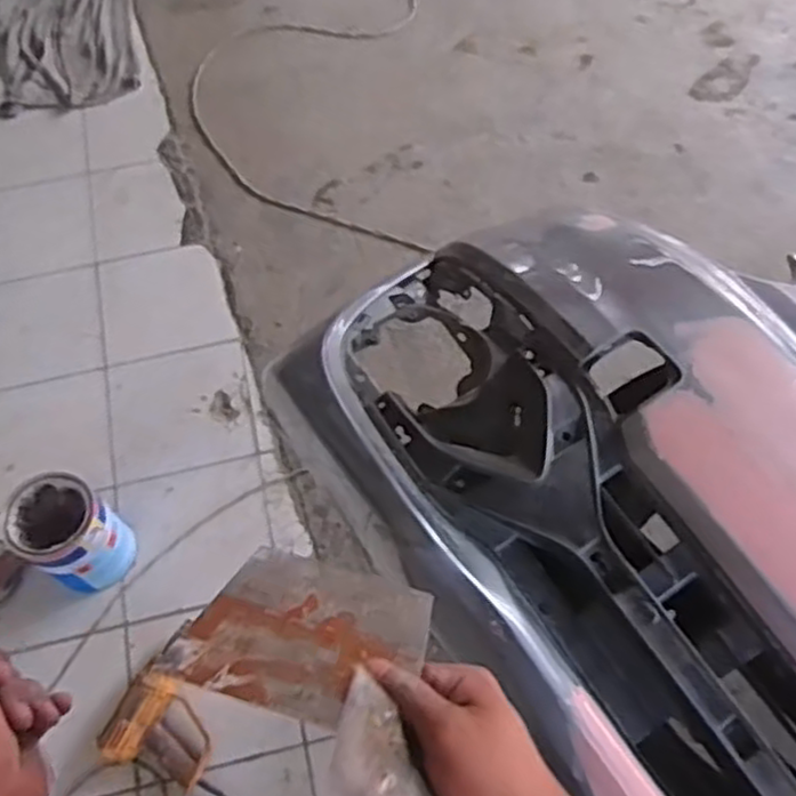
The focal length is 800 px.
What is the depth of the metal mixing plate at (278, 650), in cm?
46.2
